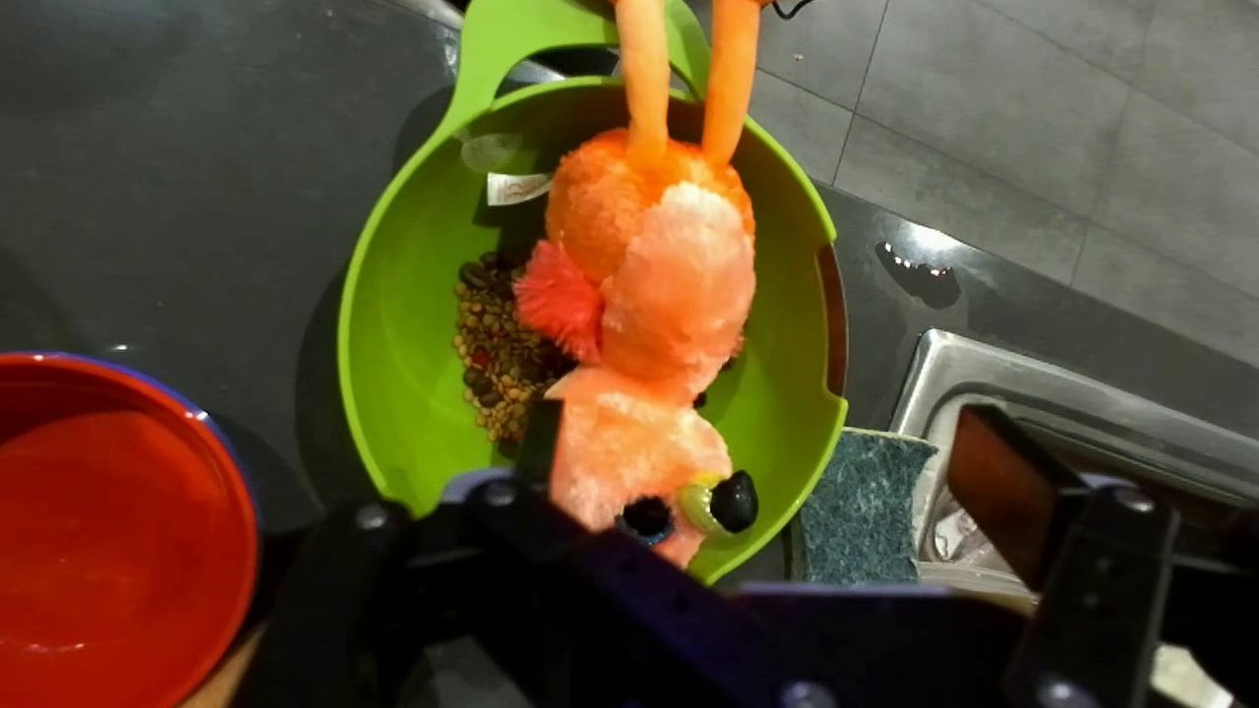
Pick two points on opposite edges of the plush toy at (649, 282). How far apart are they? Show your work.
True size ≈ 8.5 cm
Endpoints: (519, 280), (754, 284)
Apparent size = √((754 − 519)² + (284 − 280)²) = 235 px
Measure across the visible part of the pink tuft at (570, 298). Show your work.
True size ≈ 2.5 cm
Endpoints: (546, 335), (584, 278)
Apparent size = √((584 − 546)² + (335 − 278)²) = 69 px
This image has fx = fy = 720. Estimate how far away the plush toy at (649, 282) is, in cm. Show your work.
Depth = focal length × true size ÷ apparent size = 720 × 8.5 ÷ 235 = 26.0 cm
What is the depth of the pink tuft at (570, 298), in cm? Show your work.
Depth = focal length × true size ÷ apparent size = 720 × 2.5 ÷ 69 = 26.1 cm
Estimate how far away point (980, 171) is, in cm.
146.4
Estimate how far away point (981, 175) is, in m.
1.467
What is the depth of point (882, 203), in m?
1.403
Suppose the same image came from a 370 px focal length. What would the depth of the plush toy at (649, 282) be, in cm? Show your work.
Depth = focal length × true size ÷ apparent size = 370 × 8.5 ÷ 235 = 13.4 cm
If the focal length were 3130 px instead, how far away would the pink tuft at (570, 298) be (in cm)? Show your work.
Depth = focal length × true size ÷ apparent size = 3130 × 2.5 ÷ 69 = 113.4 cm
